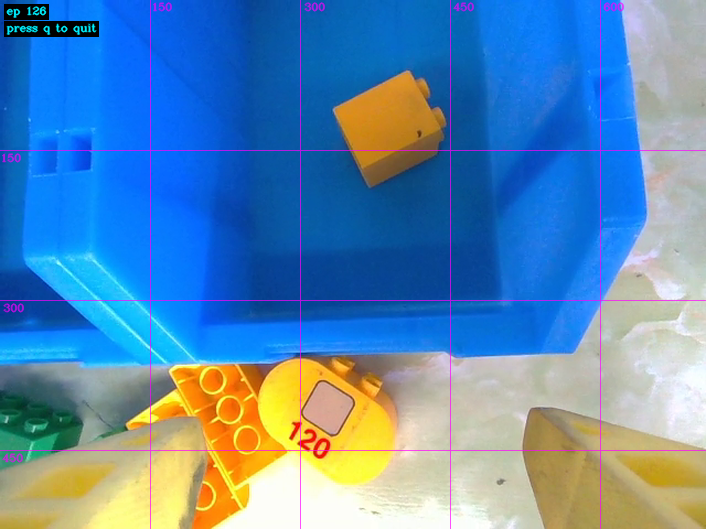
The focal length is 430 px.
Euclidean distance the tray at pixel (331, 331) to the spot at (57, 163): 4.0 inches
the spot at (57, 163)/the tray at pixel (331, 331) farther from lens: the tray at pixel (331, 331)
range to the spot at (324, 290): 8.6 inches
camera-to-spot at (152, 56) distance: 5.9 inches
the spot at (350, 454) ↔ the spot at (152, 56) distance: 6.7 inches
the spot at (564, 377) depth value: 7.9 inches
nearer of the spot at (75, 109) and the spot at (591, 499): the spot at (591, 499)
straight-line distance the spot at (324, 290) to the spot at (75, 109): 5.1 inches
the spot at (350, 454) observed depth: 7.1 inches
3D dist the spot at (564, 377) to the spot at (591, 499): 5.8 inches
